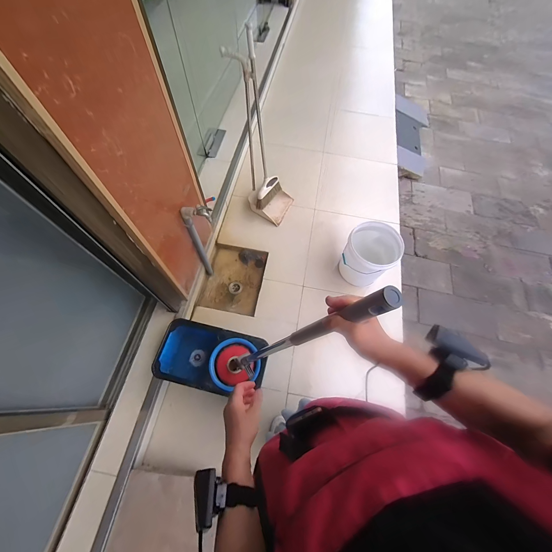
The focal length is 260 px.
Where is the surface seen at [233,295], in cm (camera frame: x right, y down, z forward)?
(-25.4, 11.8, 155.3)

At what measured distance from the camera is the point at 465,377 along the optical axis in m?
0.338

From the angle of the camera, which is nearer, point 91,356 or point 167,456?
point 167,456

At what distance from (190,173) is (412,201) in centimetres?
167.5

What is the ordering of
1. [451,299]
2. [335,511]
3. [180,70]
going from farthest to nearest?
[451,299]
[180,70]
[335,511]

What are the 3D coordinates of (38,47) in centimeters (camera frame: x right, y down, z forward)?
(-40.6, -39.0, 44.0)

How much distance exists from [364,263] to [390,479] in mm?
1167

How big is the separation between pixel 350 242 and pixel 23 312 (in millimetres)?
1901

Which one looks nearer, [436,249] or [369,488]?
[369,488]

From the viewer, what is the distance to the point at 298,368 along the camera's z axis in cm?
129.5

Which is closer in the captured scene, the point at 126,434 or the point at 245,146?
the point at 126,434

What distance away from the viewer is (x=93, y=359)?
1.772 m

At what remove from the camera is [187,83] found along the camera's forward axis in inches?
50.93

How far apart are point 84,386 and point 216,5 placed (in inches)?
103.90

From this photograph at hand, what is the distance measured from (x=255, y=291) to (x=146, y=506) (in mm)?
1030

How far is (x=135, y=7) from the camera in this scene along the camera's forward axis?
2.021 feet

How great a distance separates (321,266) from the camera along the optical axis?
1668 mm

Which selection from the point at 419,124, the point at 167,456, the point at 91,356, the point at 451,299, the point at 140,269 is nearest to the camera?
the point at 140,269

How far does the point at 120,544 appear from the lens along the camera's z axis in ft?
2.848

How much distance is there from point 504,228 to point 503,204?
235 mm

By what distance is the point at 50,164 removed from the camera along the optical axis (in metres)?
0.538

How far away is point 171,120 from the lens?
885 mm

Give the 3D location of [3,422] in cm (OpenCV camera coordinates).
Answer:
(-89.2, 47.8, 84.3)
